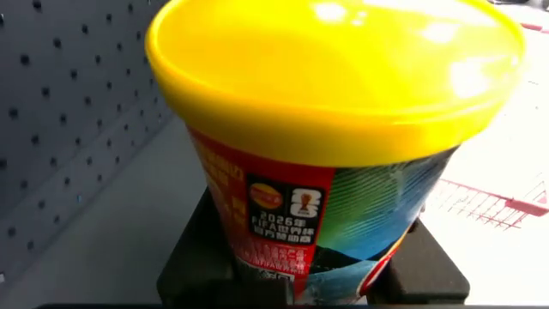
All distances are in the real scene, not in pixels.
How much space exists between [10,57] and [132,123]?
4.74 inches

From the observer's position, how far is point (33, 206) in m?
0.211

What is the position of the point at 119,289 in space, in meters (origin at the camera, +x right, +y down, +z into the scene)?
(-0.117, 0.095, 0.211)

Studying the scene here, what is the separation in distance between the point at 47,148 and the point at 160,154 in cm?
10.6

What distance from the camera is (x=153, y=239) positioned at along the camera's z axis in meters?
0.238

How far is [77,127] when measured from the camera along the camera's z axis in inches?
9.03

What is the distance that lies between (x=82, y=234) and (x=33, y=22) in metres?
0.163

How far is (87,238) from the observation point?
0.236 m

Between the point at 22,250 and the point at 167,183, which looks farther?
the point at 167,183

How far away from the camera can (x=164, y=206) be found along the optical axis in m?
0.261

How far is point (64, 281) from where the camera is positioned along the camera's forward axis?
212 mm

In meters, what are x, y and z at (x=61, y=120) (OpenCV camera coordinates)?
(-0.165, -0.033, 0.214)

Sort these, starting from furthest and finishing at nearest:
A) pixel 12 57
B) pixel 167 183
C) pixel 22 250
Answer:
pixel 167 183, pixel 22 250, pixel 12 57

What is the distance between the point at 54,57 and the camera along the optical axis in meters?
0.196

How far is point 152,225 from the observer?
24.7cm

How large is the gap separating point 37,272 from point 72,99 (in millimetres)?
136

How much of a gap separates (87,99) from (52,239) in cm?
12.1

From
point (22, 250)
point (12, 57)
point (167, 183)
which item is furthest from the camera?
point (167, 183)

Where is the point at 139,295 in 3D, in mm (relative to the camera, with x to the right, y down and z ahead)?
(-101, 99, 209)

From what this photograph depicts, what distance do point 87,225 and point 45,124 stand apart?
0.301 feet

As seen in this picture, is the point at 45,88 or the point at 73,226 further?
the point at 73,226

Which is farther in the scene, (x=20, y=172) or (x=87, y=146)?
(x=87, y=146)

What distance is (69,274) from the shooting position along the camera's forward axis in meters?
0.216
